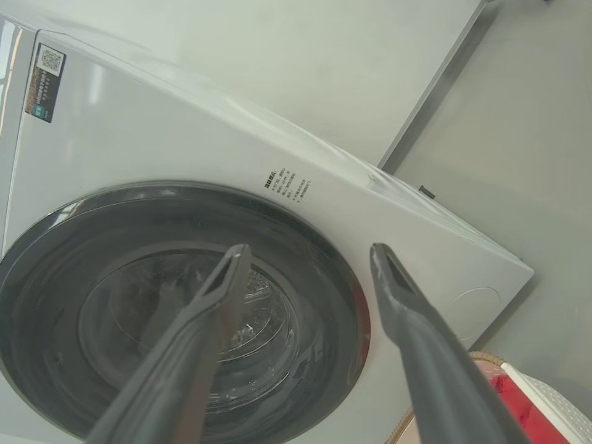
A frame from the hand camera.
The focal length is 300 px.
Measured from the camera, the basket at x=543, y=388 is 30.2 centimeters away.
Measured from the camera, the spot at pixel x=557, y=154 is 50.9 centimeters away.
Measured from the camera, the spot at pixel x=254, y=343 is 49.0 centimeters away.
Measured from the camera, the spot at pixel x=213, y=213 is 34.6 centimeters away.
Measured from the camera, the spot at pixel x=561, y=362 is 36.9 centimeters away.
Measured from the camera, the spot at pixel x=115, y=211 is 34.1 centimeters away.
